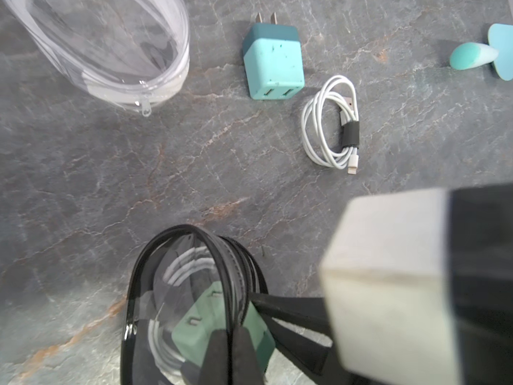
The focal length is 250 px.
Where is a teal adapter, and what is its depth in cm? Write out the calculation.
Pixel: (272, 54)
Edges: (243, 59), (301, 53)
Apparent size = √((301 - 243)² + (59 - 53)²) = 58 px
True size ≈ 4.5 cm
Depth = focal length · true size / apparent size = 250 · 4.5 / 58 = 19.4 cm
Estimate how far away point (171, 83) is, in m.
0.155
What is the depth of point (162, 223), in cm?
17.3
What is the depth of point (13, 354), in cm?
14.0
